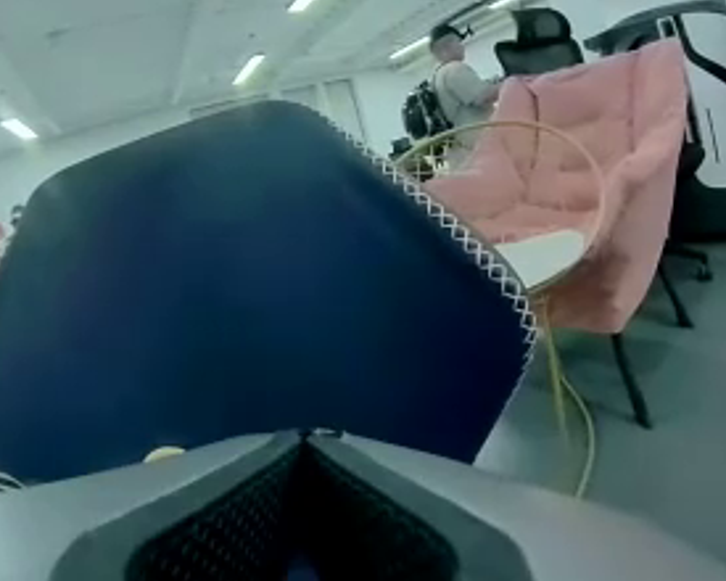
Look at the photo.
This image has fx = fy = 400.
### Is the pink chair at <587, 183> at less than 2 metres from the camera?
Yes.

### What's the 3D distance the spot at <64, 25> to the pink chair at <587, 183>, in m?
3.9 metres.

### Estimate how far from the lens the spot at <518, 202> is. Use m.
1.2 metres.

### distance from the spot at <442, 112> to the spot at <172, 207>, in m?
2.3 metres.

